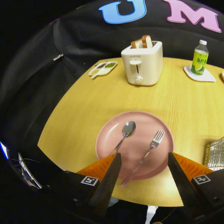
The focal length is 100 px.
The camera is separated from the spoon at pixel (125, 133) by 26.7 centimeters.
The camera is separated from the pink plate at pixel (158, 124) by 24.5 centimeters.
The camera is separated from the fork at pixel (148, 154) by 21.7 centimeters.
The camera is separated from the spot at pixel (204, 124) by 19.5 centimeters.
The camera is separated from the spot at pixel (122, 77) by 46.6 centimeters.
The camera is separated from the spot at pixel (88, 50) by 71.3 centimeters.
